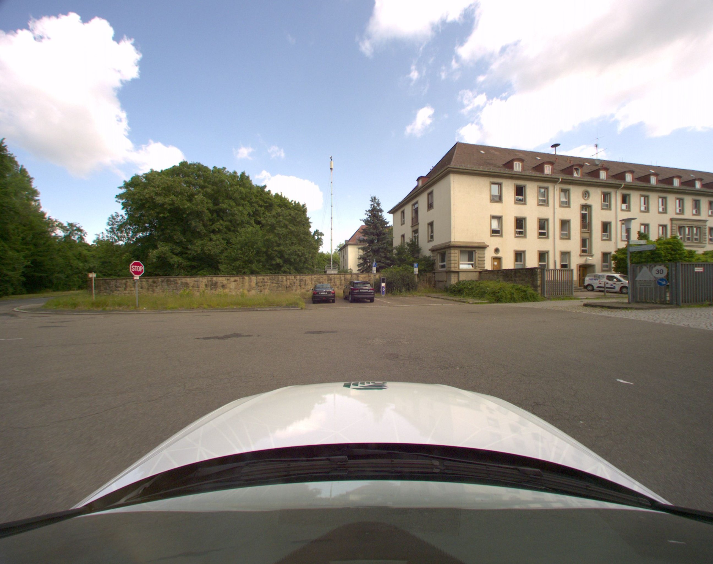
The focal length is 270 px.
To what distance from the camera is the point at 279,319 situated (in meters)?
10.3

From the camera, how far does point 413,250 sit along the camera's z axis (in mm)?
31462

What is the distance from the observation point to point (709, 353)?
17.7ft

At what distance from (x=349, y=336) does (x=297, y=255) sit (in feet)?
115

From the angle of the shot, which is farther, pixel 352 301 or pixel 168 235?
pixel 168 235

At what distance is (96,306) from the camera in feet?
54.9

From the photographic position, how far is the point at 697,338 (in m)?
6.73

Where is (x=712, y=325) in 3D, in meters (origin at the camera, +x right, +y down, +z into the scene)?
(11.16, 1.40, 8.49)

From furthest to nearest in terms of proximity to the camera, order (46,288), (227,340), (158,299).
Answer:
(46,288) > (158,299) > (227,340)

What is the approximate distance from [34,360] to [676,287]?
2332cm

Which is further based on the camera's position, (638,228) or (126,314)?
(638,228)

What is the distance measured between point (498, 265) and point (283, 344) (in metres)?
26.9

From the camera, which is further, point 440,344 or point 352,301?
point 352,301

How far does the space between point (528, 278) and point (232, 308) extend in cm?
2194

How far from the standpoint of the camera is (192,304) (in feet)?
53.9

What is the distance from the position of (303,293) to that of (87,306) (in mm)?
13758

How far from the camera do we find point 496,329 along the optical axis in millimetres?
7927

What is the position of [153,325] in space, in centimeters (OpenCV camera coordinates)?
(-746, 158, 954)

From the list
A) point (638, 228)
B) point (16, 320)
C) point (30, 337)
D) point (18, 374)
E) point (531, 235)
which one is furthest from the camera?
point (638, 228)

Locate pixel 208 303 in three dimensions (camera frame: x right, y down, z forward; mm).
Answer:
(-9591, 1394, 16700)

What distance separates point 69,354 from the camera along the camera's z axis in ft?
18.1

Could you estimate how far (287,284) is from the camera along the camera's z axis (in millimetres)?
25783

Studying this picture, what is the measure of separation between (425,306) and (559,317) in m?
6.64
